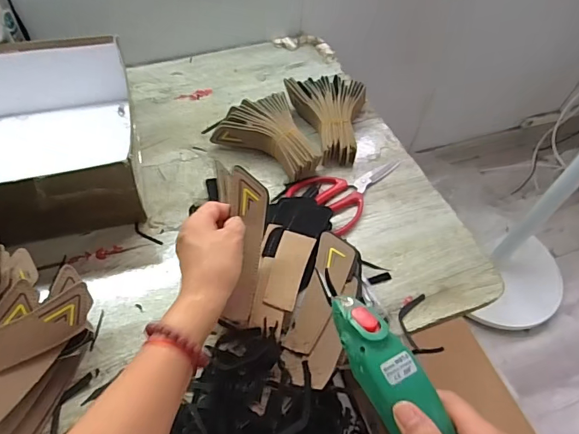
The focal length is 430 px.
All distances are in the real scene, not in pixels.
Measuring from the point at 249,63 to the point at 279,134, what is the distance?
0.857 ft

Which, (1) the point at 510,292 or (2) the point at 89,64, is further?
(1) the point at 510,292

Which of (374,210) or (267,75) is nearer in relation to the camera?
(374,210)

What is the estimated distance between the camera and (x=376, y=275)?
532 mm

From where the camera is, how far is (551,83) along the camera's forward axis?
1423 mm

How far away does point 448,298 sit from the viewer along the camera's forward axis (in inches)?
20.65

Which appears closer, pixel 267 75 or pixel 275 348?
pixel 275 348

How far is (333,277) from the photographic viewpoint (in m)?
0.500

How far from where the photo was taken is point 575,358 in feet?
3.579

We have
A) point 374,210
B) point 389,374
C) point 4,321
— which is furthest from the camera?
point 374,210

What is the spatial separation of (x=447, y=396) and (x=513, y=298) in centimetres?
92.7

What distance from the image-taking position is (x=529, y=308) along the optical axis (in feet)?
3.680

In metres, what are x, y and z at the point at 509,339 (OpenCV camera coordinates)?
(0.536, 0.301, 1.089)

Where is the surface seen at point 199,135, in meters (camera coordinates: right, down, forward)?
(-0.143, -0.131, 0.669)

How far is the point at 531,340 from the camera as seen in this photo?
1.100 metres

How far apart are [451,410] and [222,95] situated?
1.952 feet

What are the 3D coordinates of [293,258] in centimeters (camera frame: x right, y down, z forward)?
(0.4, 4.9, 51.0)

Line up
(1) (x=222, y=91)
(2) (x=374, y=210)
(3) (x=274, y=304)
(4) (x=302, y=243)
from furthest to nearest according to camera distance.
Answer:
(1) (x=222, y=91) → (2) (x=374, y=210) → (4) (x=302, y=243) → (3) (x=274, y=304)

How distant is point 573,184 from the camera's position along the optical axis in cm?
90.4

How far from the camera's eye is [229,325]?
17.88 inches

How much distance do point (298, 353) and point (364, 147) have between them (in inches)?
14.26

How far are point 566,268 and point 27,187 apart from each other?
51.53 inches

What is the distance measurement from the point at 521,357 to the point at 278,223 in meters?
0.836
